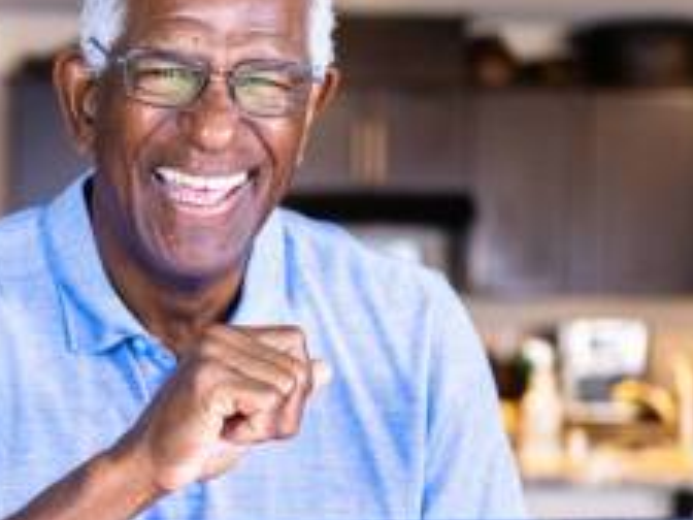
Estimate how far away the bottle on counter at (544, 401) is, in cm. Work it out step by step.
Edges: (543, 337), (539, 460)
True size ≈ 36.0 cm
Size in the image = √((543 − 539)² + (460 − 337)²) = 123 px
Focal length ≈ 1810 px
Depth = focal length × true size / size in the image = 1810 × 36.0 / 123 = 529.8 cm
